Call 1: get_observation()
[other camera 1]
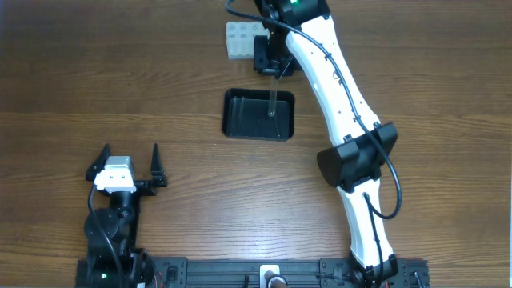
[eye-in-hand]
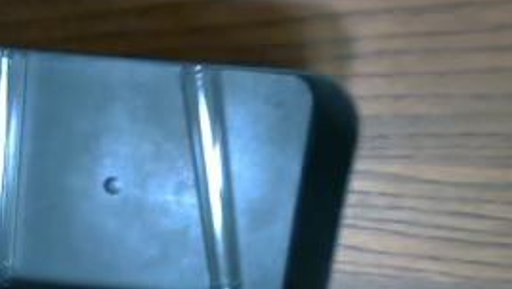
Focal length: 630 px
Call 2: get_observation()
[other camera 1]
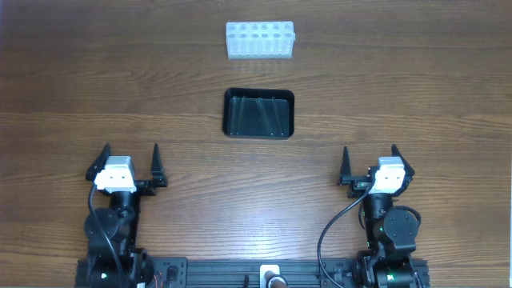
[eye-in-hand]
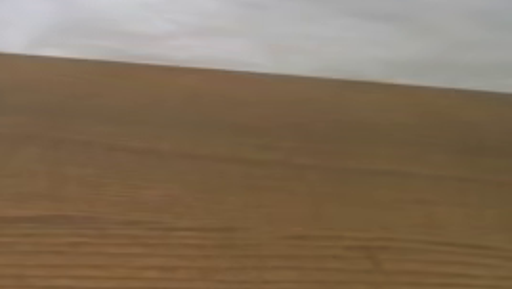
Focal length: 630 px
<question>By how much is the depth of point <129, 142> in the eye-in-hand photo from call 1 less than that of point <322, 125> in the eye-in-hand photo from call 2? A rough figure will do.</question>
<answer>294 millimetres</answer>
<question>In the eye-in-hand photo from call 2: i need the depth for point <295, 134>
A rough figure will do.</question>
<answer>Around 537 millimetres</answer>
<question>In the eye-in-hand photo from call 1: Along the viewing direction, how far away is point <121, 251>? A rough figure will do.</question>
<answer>Around 279 millimetres</answer>
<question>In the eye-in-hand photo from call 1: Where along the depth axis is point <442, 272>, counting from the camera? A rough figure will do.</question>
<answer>Around 297 millimetres</answer>
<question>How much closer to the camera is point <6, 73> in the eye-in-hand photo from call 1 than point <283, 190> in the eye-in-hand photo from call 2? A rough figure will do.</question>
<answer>212 millimetres</answer>
